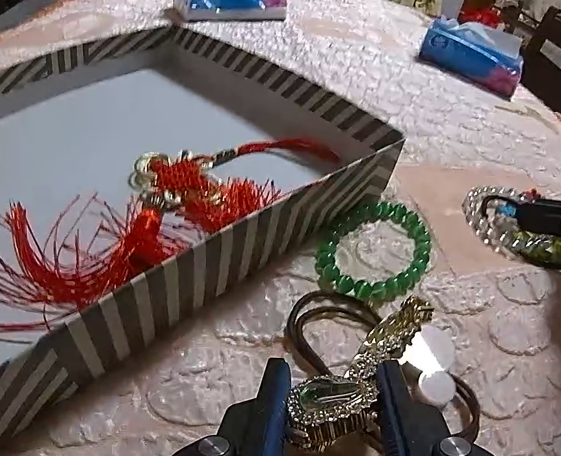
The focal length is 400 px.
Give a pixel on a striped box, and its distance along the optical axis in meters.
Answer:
[233,256], 0.139 meters

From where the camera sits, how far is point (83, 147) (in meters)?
0.211

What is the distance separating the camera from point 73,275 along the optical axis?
14.7 centimetres

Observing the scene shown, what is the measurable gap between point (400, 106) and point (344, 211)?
0.586 feet

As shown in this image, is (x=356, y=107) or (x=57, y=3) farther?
(x=57, y=3)

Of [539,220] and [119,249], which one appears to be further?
[539,220]

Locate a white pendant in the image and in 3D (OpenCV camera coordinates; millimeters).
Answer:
(431, 367), at (57, 53, 138)

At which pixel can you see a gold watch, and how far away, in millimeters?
[330,406], 107 millimeters

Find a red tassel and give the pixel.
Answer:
(129, 237)

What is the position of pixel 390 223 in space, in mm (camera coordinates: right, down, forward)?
(56, -3, 200)

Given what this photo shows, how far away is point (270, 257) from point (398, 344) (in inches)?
2.44

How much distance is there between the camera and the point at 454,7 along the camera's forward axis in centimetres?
289.1

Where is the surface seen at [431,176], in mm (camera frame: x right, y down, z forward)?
(97, -35, 245)

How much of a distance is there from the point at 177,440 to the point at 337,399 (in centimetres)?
5.2

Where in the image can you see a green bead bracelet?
(369, 290)

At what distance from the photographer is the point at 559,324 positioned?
16.5 centimetres

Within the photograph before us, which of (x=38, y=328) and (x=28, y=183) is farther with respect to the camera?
(x=28, y=183)

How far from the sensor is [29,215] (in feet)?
0.550

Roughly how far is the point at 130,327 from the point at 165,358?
0.82 inches

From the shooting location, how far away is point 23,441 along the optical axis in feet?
0.319

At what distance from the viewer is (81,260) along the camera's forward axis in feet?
0.504

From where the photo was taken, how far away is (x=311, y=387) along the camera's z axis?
11.4 cm
